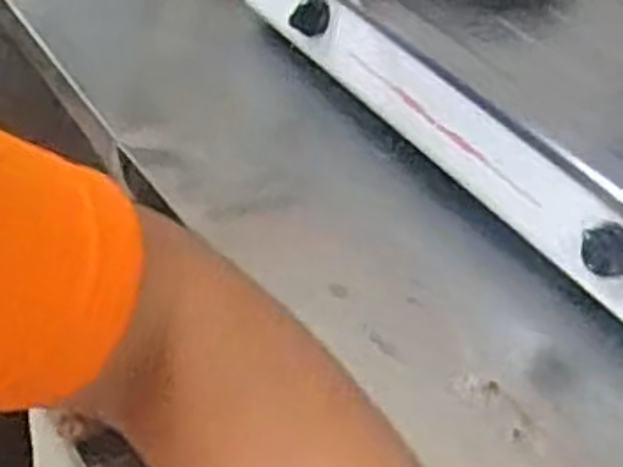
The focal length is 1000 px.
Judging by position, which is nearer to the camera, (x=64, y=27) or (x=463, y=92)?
(x=463, y=92)

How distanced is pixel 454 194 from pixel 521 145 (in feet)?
0.298

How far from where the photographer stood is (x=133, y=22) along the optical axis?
120.9 centimetres

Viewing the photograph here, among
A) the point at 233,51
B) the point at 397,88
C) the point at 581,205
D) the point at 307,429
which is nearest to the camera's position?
the point at 307,429

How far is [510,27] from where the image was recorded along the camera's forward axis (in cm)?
104.1

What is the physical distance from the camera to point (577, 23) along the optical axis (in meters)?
1.038

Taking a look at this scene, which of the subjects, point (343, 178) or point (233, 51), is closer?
point (343, 178)

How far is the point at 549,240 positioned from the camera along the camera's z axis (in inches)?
35.93

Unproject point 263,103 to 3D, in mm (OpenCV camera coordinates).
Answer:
(-54, -148, 1126)

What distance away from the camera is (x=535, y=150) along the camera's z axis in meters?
0.905

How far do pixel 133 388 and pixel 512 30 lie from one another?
0.759 m

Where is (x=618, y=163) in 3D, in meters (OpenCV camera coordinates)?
(0.277, -0.065, 0.936)

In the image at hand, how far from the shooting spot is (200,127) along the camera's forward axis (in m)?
1.138

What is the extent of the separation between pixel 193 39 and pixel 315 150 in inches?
9.07

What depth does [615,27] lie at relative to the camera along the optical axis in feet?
3.329

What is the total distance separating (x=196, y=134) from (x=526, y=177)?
0.396m

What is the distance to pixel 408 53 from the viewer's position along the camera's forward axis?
983 mm

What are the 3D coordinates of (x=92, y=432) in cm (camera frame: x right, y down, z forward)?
(-32.3, 29.4, 145.7)

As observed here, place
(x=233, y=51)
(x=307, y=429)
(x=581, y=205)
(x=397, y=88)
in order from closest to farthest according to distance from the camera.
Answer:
(x=307, y=429) → (x=581, y=205) → (x=397, y=88) → (x=233, y=51)

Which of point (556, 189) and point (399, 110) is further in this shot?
point (399, 110)

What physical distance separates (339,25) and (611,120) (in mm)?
284

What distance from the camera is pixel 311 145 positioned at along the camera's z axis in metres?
1.084

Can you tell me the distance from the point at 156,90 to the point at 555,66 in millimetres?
450
